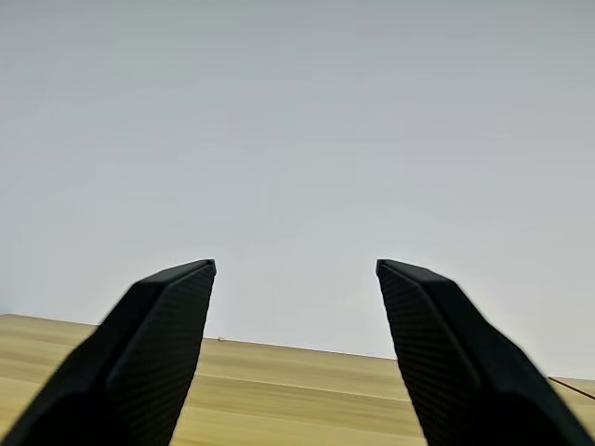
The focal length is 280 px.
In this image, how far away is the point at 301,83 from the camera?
736 mm

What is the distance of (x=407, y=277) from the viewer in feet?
0.261

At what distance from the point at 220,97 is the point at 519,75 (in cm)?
73.7

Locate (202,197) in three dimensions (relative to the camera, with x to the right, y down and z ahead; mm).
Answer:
(-264, -120, 780)

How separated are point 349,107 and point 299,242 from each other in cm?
37.1

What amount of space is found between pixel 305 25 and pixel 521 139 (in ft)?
1.953

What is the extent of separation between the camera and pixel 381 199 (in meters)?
0.718

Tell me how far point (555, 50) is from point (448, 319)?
93.1cm

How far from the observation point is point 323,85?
2.393ft

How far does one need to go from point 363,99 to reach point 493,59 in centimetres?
31.1

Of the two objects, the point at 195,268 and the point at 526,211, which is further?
the point at 526,211

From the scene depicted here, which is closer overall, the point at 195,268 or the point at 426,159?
the point at 195,268

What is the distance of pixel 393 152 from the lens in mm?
711

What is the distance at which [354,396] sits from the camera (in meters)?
0.531

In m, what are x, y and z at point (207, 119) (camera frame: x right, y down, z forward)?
(-0.245, -0.332, 0.772)

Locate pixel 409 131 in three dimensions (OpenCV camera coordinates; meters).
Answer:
(0.279, -0.273, 0.704)

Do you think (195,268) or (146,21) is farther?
(146,21)

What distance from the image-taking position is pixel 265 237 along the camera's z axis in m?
0.760

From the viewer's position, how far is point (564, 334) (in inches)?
25.22

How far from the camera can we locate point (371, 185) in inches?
28.37

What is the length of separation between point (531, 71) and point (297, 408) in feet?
2.924
